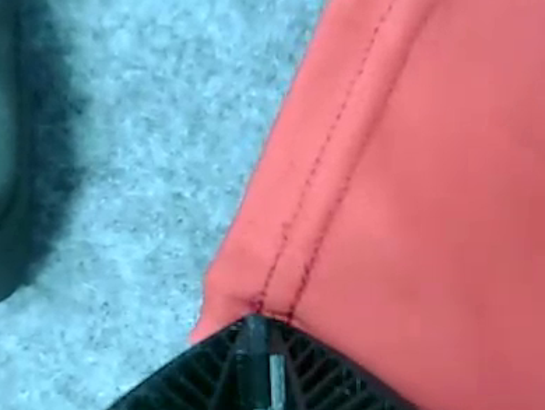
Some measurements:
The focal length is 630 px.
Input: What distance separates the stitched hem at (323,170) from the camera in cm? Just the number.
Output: 12.1
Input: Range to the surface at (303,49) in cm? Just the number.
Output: 12.6
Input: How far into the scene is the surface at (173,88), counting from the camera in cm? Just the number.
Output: 12.5
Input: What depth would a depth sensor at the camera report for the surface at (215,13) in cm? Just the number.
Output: 12.5
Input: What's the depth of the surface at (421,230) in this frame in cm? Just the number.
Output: 12.2
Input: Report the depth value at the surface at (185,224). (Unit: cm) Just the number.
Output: 12.7
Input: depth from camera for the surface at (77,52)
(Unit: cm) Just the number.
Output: 12.4
